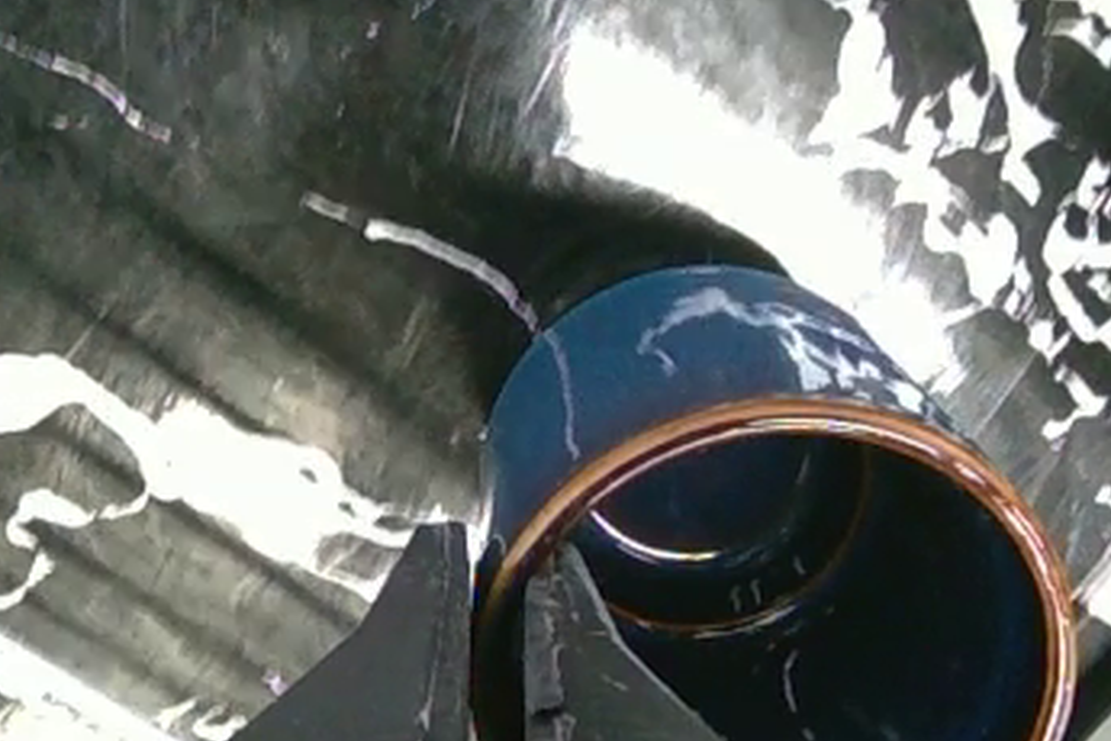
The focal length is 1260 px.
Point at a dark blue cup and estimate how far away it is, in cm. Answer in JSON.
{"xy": [816, 562], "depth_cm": 18.4}
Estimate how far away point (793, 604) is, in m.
0.18
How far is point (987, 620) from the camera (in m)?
0.14
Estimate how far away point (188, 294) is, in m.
0.20
